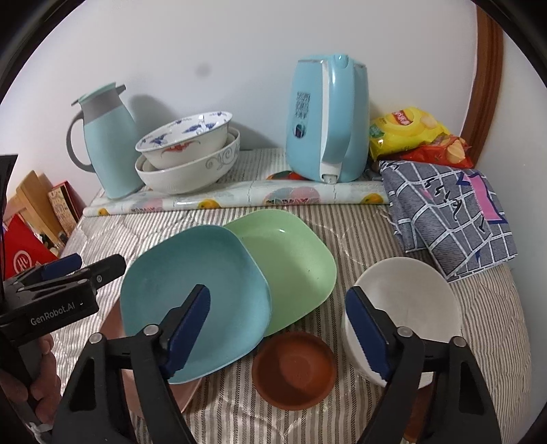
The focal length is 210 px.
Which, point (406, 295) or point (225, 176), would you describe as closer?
point (406, 295)

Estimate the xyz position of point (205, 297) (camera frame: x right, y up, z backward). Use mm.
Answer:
(-38, -34, -102)

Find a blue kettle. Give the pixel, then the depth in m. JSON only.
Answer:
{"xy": [328, 120], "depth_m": 0.209}

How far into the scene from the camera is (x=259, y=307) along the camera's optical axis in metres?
0.164

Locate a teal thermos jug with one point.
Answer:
[106, 140]

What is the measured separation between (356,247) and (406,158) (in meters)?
0.228

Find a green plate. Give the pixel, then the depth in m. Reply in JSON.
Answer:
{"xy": [291, 260], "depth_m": 0.253}

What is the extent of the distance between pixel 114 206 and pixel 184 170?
19.5cm

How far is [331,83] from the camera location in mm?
188

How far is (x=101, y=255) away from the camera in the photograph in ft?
0.873

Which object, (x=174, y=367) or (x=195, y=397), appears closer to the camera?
(x=174, y=367)

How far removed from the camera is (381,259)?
24.5 centimetres

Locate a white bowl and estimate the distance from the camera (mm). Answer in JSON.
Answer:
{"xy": [407, 307], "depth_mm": 179}

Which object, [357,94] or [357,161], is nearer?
[357,94]

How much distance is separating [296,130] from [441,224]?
24.5cm

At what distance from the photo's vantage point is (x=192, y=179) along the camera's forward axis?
28.4 centimetres

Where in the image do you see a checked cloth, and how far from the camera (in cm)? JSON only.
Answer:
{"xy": [448, 212], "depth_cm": 23.5}

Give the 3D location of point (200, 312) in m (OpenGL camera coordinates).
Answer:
(-0.038, -0.039, -0.093)

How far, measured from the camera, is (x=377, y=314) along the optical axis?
8.0 centimetres

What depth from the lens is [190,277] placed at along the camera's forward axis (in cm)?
19.9

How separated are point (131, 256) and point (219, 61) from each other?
0.384m

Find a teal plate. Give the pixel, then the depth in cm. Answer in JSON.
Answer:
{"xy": [222, 273], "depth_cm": 19.7}

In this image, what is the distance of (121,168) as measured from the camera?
1.044 ft
